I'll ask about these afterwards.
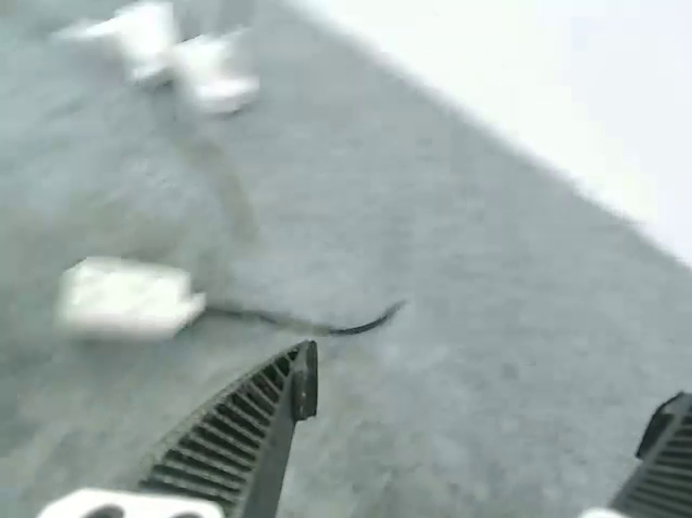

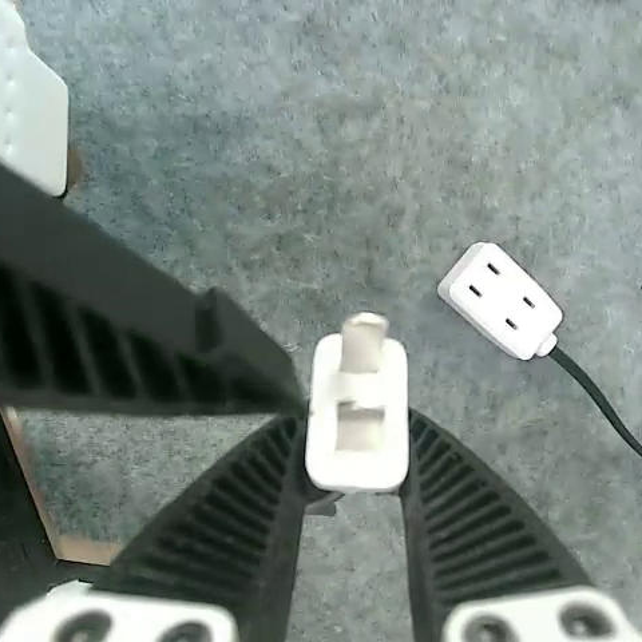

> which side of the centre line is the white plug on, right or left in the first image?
left
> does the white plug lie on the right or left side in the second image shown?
right
